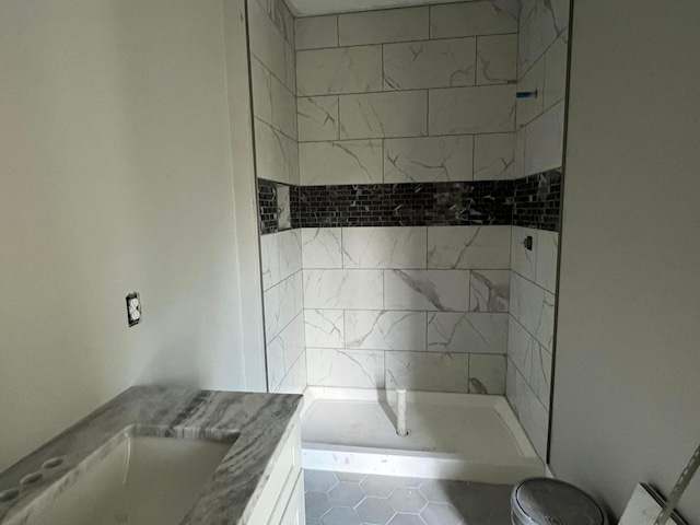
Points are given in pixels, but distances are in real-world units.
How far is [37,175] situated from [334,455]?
184cm

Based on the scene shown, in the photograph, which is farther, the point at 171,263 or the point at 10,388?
the point at 171,263

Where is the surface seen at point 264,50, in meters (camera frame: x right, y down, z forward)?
(-0.43, -1.07, 1.95)

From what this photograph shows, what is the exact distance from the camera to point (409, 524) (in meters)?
1.71

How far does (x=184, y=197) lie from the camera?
1406 millimetres

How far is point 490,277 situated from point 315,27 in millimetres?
1948

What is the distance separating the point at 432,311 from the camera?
2584 millimetres

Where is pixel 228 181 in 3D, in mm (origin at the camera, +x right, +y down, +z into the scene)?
(-555, -371, 1759)

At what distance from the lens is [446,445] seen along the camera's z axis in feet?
7.23

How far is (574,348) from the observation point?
155 centimetres

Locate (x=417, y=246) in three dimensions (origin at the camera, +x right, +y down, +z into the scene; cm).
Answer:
(44, -10, 254)

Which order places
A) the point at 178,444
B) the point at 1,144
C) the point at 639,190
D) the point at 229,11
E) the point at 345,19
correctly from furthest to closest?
the point at 345,19
the point at 229,11
the point at 639,190
the point at 178,444
the point at 1,144

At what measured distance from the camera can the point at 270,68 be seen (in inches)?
80.4

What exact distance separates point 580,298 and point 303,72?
6.82 ft

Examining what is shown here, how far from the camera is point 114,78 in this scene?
1058mm

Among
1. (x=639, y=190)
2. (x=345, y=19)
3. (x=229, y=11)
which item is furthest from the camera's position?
(x=345, y=19)

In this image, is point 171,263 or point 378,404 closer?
point 171,263

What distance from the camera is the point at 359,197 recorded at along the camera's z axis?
2.55 meters

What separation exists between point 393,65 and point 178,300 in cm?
194

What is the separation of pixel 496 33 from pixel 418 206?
1108 mm

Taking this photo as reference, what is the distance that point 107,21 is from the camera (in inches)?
40.8

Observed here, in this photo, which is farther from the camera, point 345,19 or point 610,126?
point 345,19

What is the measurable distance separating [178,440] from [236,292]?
96cm
